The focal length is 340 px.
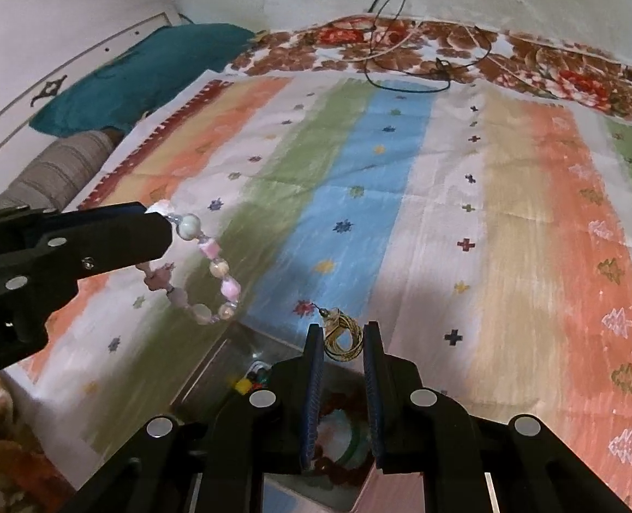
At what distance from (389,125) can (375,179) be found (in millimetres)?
155

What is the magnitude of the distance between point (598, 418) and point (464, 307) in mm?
173

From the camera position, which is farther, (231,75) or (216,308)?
(231,75)

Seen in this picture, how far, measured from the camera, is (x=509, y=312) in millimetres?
276

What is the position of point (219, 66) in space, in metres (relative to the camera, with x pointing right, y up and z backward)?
(-0.297, 0.554, -0.849)

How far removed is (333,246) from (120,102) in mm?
689

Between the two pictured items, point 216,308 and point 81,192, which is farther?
point 81,192

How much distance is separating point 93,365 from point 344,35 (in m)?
0.988

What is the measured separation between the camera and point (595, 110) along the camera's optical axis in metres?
0.494

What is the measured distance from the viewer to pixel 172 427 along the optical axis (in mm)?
67

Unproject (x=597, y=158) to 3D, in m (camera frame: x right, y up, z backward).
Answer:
(0.470, 0.168, -0.402)

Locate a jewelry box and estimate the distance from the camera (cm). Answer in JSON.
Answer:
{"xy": [219, 363], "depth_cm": 24.7}

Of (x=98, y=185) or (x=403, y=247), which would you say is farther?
(x=98, y=185)

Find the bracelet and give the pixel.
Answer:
[210, 276]

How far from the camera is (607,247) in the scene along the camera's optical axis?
294 mm

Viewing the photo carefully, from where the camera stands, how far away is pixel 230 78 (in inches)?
32.26

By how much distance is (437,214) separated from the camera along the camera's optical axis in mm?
371

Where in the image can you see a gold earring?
(341,336)

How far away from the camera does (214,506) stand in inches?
1.85

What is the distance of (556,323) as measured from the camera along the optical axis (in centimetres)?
25.7
